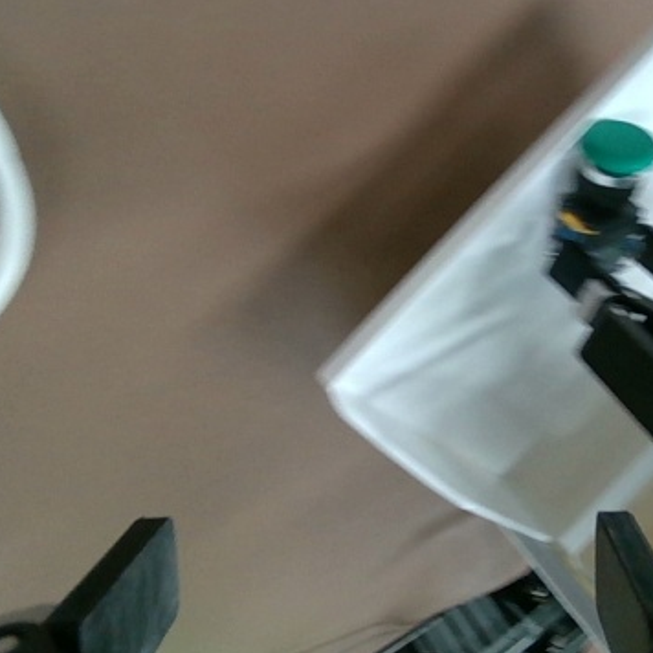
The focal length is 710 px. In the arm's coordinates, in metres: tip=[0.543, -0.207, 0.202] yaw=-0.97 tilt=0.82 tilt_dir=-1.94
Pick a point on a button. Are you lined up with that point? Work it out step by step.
Button: pixel (611, 156)
Where the gripper would land, going straight down: (146, 131)
Error right in the picture ≈ 0.179 m
Error up in the picture ≈ -0.028 m
Picture right, in the arm's axes = (cos(yaw), sin(yaw)) = (cos(-0.97), sin(-0.97)) = (0.565, -0.825)
Picture up, in the arm's axes = (-sin(yaw), cos(yaw)) = (0.825, 0.565)
Move = error right × picture right + error up × picture up = 0.179 × (0.565, -0.825) + (-0.028) × (0.825, 0.565) = (0.078, -0.163) m
Goal = tip + move = (0.543, -0.207) + (0.078, -0.163) = (0.621, -0.370) m
Length of the move = √(0.078² + (-0.163)²) = 0.181 m
Lined up (within 0.02 m)? 0.181 ≥ 0.02, so no
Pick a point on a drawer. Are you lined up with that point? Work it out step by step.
Drawer: pixel (450, 382)
Where the gripper would land, going straight down: (146, 131)
Error right in the picture ≈ 0.108 m
Error up in the picture ≈ -0.173 m
Picture right, in the arm's axes = (cos(yaw), sin(yaw)) = (cos(-0.97), sin(-0.97)) = (0.565, -0.825)
Picture up, in the arm's axes = (-sin(yaw), cos(yaw)) = (0.825, 0.565)
Move = error right × picture right + error up × picture up = 0.108 × (0.565, -0.825) + (-0.173) × (0.825, 0.565) = (-0.082, -0.187) m
Goal = tip + move = (0.543, -0.207) + (-0.082, -0.187) = (0.461, -0.394) m
Length of the move = √((-0.082)² + (-0.187)²) = 0.204 m
Lined up (within 0.02 m)? 0.204 ≥ 0.02, so no
